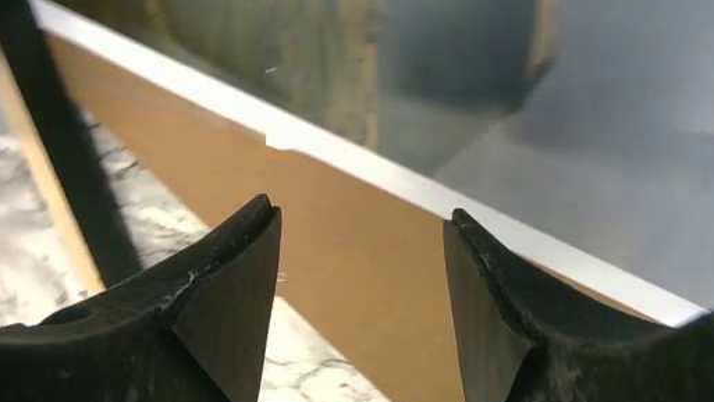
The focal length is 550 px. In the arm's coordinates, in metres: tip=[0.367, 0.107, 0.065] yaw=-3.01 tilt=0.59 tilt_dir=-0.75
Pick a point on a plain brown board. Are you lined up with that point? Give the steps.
Plain brown board: pixel (363, 266)
Where the gripper would land: (416, 154)
Offset right in the image ≈ -0.022 m
Offset up in the image ≈ -0.054 m
Image right, in the arm's axes = (cos(yaw), sin(yaw)) = (cos(-3.01), sin(-3.01)) = (-0.991, -0.131)
Image up, in the arm's axes = (-sin(yaw), cos(yaw)) = (0.131, -0.991)
Move = offset right × image right + offset up × image up = -0.022 × (-0.991, -0.131) + (-0.054) × (0.131, -0.991) = (0.015, 0.056) m
Target = tip + move = (0.367, 0.107) + (0.015, 0.056) = (0.382, 0.163) m
Distance to move = √(0.015² + 0.056²) = 0.058 m
Lined up (within 0.02 m)? 0.058 ≥ 0.02, so no
